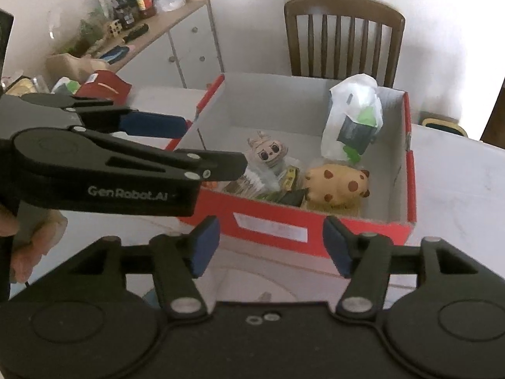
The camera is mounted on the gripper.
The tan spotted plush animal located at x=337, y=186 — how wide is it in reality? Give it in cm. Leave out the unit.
4.7
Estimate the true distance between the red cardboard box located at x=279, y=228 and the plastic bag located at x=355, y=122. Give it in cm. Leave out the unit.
15.8
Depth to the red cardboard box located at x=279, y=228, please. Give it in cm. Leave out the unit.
29.3
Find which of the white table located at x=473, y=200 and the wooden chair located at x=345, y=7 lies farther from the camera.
wooden chair
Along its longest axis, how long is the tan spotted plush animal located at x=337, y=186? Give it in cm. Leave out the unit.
7.3
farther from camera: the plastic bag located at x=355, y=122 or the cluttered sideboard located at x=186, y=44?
cluttered sideboard
